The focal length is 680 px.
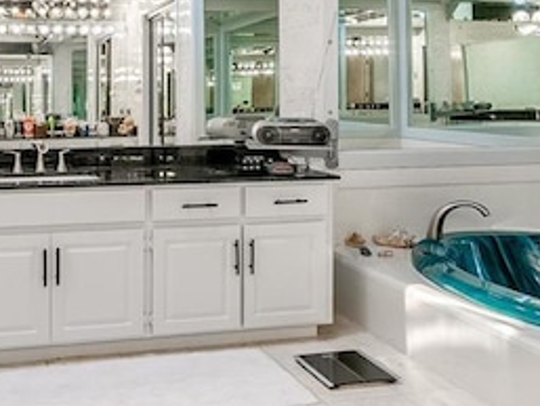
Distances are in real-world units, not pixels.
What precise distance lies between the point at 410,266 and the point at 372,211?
0.49 meters

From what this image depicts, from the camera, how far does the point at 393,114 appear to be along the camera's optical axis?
435 cm

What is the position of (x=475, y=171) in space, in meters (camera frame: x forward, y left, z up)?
(4.21, -1.14, 0.21)

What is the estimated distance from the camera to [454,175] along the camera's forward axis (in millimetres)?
4169

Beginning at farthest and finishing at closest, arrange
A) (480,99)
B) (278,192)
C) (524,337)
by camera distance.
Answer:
(480,99) → (278,192) → (524,337)

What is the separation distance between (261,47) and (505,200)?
5.50 feet

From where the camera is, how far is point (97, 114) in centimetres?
353

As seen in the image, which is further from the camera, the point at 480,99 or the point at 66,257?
the point at 480,99

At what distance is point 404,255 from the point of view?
380 centimetres

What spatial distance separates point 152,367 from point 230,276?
543mm

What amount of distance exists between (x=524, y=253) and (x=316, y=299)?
1.27 meters

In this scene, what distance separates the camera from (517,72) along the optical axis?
15.3 feet

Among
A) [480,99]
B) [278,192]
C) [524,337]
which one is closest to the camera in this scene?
[524,337]

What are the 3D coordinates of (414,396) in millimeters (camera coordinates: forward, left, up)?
(2958, -534, -735)

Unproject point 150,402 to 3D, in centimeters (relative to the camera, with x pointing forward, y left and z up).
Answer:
(272, 48, -76)

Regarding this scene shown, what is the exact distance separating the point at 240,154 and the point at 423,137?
1239 mm

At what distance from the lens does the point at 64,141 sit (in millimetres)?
3454

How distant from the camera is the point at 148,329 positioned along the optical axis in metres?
3.14

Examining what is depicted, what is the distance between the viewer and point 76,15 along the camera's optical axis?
3400mm

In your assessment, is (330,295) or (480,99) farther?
(480,99)

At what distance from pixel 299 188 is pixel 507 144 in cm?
170

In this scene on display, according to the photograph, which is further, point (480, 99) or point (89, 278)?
point (480, 99)

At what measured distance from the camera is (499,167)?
4.26 m
